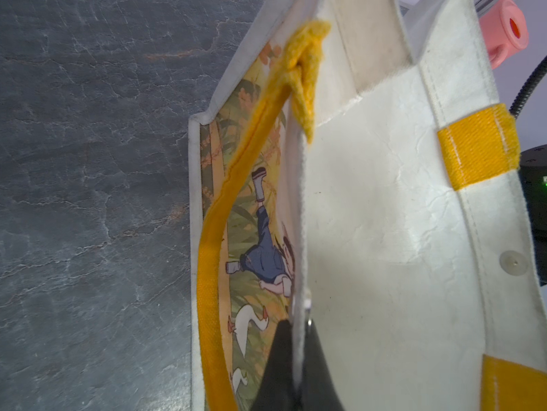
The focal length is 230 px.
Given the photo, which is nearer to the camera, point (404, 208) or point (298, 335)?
point (298, 335)

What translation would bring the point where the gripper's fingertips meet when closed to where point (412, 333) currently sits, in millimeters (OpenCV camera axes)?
(108, 49, 87)

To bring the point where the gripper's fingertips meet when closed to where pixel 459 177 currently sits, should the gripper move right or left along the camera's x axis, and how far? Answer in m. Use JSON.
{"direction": "right", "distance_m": 0.142}

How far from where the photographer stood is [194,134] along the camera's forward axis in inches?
10.60

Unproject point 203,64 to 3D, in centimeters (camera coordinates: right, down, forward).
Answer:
(-8.6, -16.5, 29.2)

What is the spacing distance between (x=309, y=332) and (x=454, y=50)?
0.195 meters

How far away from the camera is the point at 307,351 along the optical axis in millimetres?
74

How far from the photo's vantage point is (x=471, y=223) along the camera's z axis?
0.176 meters

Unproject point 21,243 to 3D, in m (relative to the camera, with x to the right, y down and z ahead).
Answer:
(-0.214, 0.030, 0.211)

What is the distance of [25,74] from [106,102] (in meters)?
0.063

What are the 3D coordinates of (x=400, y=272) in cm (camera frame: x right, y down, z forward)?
(10.9, 5.4, 19.1)

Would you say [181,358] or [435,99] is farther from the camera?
[181,358]

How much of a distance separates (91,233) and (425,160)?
0.304 meters

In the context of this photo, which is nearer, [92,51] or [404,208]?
[404,208]

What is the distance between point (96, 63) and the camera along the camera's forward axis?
25.0 centimetres

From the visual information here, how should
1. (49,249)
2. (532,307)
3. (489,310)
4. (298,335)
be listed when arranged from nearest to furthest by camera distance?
(298,335)
(532,307)
(489,310)
(49,249)

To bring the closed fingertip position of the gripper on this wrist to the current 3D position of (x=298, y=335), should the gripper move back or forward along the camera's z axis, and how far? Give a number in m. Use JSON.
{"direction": "back", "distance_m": 0.021}

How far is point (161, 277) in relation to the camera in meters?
0.244

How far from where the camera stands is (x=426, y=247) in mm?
188

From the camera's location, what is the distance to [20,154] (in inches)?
8.60

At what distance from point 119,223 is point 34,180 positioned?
75 mm

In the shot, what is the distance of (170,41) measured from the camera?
281 mm

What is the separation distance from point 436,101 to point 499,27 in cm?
46.6

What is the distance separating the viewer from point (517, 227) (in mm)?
158

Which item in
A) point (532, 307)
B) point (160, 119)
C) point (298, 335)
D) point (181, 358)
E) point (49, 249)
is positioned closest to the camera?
point (298, 335)

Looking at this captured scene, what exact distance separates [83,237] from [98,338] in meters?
0.087

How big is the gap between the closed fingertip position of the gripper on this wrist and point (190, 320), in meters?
0.188
